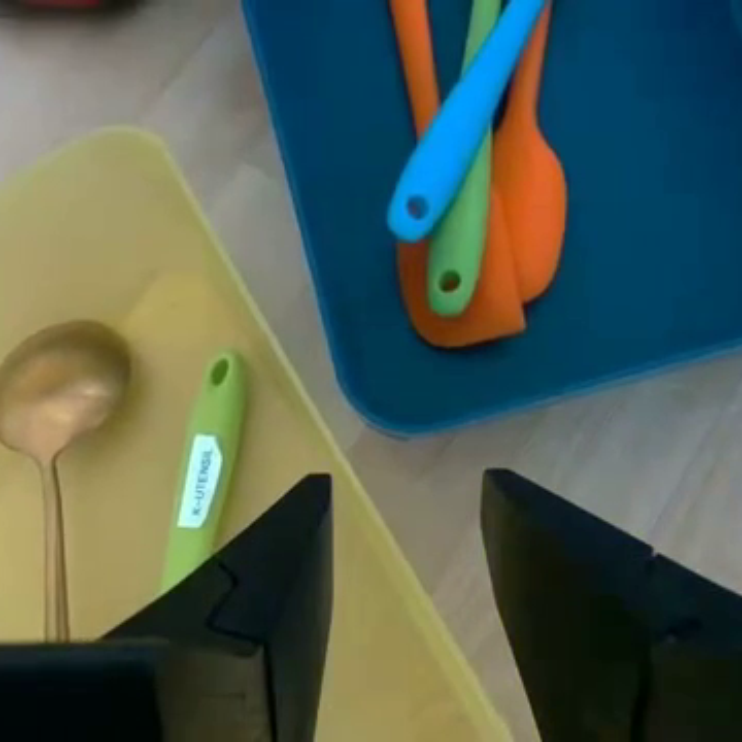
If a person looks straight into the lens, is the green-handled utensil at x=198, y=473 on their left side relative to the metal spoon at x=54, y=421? yes
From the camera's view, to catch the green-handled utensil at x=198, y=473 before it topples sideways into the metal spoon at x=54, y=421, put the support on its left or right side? left
